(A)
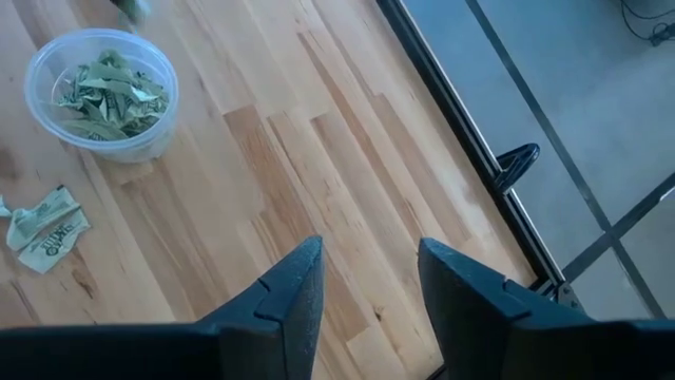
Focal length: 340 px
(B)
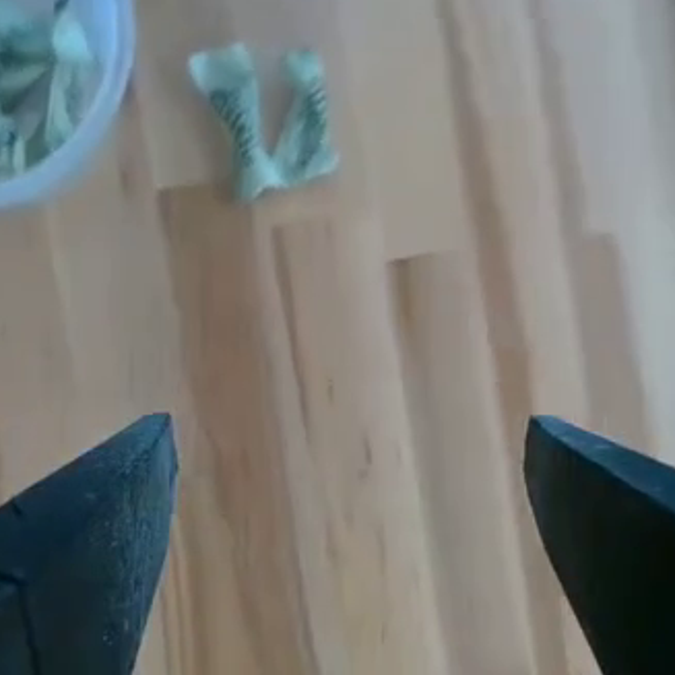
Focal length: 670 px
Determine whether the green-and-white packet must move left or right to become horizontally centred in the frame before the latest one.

right

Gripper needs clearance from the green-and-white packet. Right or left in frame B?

right

